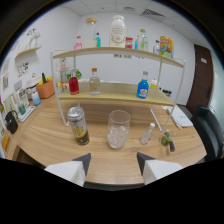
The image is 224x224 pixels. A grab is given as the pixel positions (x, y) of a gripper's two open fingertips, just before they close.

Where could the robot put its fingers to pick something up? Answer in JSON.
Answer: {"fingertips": [[105, 122], [132, 125]]}

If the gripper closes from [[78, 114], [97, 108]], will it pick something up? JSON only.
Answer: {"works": false, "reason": "finger_hits_object"}

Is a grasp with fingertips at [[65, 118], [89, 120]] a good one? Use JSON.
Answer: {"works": true}

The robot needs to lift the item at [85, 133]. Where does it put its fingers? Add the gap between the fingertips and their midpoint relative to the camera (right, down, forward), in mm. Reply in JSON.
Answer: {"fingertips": [[65, 122], [87, 116]], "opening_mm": 74, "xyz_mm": [-111, 21, 260]}

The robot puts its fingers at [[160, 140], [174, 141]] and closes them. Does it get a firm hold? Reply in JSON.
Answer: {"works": true}

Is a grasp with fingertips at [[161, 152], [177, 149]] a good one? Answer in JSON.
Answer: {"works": false, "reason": "off_balance"}

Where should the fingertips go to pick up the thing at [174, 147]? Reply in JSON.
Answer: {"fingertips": [[159, 141], [175, 141]]}

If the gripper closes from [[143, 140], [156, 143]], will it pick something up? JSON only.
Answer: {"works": false, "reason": "misses"}

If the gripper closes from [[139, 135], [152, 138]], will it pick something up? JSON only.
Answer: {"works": false, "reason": "misses"}

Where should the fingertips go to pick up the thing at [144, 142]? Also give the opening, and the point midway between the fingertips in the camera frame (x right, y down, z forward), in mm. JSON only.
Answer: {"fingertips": [[142, 130], [157, 133]], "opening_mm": 59, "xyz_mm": [136, 70, 291]}

